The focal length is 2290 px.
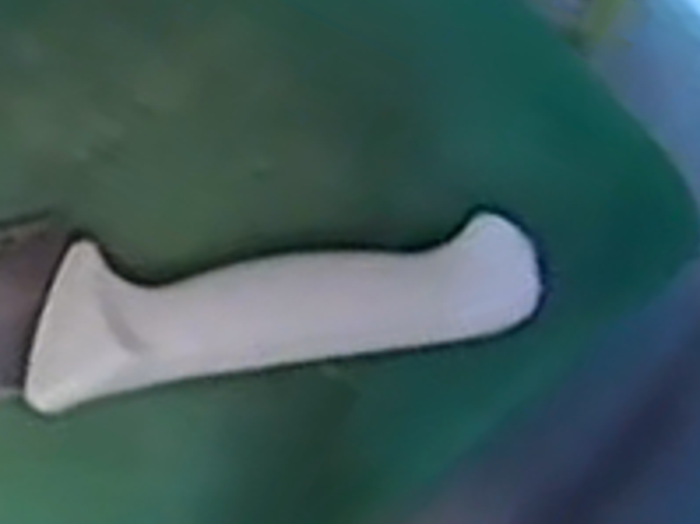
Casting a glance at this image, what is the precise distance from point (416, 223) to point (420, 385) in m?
0.045

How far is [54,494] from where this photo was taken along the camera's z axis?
24.21 inches

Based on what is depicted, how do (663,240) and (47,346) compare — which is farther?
(663,240)

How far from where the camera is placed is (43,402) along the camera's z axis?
60.4 centimetres

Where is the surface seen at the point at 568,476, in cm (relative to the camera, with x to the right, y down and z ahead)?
(6.1, 6.1, 65.5)

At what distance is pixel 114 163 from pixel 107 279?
4.8 centimetres

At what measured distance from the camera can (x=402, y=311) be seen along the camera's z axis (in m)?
0.609

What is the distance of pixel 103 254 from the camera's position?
2.039ft

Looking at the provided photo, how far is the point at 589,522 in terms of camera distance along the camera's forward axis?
0.656m

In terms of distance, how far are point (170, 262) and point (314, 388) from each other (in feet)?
0.175

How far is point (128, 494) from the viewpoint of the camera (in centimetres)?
62.0

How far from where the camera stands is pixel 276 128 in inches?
25.51

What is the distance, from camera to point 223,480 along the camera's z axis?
62.7 centimetres

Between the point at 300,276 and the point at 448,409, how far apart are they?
67mm

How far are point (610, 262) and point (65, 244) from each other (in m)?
0.156

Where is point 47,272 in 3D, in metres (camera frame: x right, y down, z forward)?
(-0.082, 0.003, 0.620)

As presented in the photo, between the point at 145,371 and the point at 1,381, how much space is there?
0.041 m

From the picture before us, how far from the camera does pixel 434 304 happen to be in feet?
1.999

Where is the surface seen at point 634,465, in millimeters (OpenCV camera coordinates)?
(81, 58, 660)
